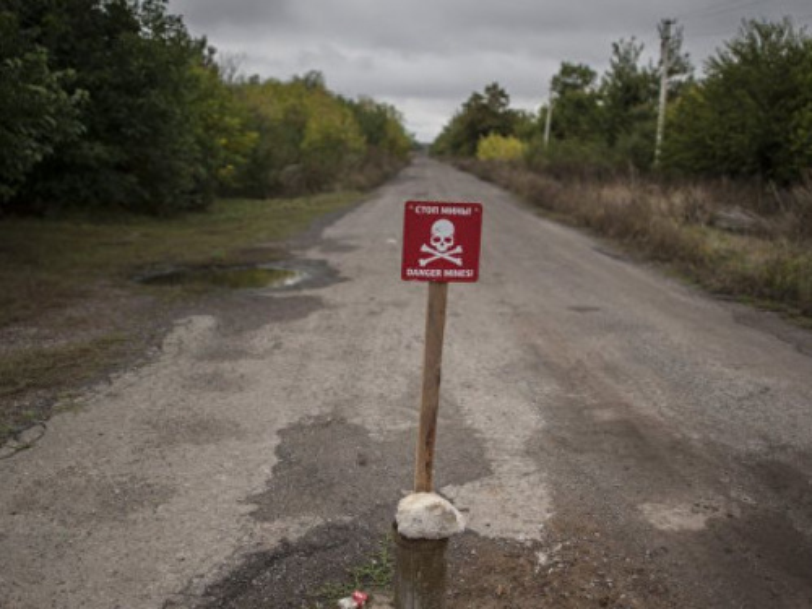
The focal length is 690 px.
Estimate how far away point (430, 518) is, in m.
2.785
